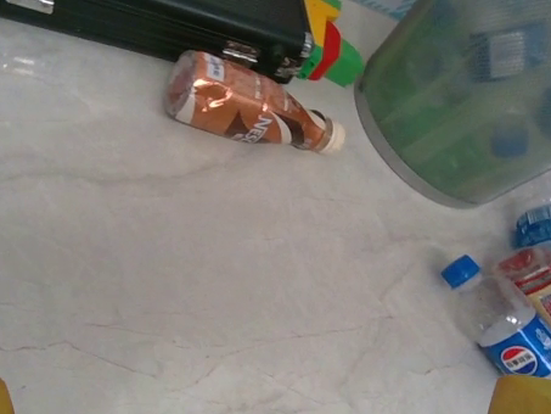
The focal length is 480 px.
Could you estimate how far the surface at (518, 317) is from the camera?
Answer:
About 409 mm.
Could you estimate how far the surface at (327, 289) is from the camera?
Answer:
About 392 mm.
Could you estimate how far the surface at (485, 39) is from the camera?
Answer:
About 393 mm.
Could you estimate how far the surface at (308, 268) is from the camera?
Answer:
About 392 mm.
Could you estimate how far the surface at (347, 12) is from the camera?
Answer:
About 625 mm.
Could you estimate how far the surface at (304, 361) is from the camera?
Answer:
About 351 mm.
